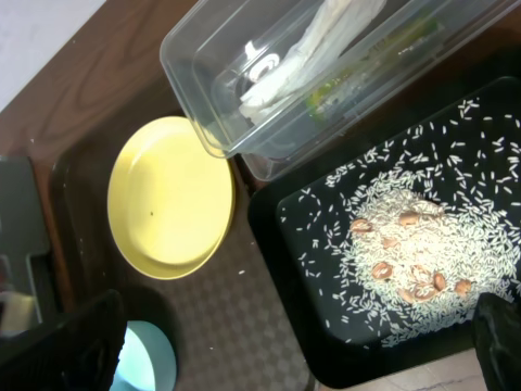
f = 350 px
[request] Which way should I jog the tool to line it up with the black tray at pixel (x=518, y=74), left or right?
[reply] Hmm, right.
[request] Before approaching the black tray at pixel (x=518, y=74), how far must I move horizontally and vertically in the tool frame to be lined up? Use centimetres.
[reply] Move 17.6 cm to the right and 4.2 cm up.
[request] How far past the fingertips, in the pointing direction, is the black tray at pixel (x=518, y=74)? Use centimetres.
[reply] Approximately 22.0 cm.
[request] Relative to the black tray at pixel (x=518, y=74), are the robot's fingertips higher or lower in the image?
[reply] The robot's fingertips are lower in the image.
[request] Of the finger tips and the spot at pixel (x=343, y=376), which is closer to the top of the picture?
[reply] The finger tips are closer to the top edge than the spot at pixel (x=343, y=376).
